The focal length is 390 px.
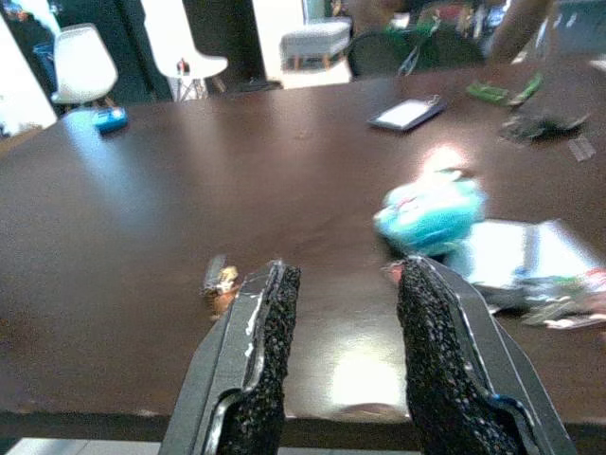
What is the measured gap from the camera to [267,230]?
362 millimetres

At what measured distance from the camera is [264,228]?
1.202ft

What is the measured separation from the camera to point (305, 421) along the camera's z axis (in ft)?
0.69

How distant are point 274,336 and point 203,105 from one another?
30.82 inches

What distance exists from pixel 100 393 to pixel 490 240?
0.964 feet

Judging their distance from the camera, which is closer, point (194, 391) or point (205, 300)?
point (194, 391)

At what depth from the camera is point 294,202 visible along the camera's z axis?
40.1 cm

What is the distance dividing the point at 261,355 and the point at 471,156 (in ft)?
1.37

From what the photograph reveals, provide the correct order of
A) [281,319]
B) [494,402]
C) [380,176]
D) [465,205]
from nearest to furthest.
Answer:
1. [494,402]
2. [281,319]
3. [465,205]
4. [380,176]

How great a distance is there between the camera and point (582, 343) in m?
0.22

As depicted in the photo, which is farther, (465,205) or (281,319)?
(465,205)

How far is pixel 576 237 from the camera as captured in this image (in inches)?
11.43

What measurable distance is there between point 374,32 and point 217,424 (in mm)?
1082

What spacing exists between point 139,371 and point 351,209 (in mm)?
227

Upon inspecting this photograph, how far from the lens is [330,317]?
10.39 inches

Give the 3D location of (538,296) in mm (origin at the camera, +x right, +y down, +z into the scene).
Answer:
(150, 45, 245)

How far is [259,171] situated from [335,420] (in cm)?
32.9

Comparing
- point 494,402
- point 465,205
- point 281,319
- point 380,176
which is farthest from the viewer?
point 380,176

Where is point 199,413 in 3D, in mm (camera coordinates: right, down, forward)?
(-18, 31, 63)

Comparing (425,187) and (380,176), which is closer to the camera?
(425,187)

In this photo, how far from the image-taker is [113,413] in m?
0.23

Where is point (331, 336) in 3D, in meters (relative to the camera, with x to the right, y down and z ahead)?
(0.017, 0.072, 0.250)

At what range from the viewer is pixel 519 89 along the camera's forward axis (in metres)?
0.57
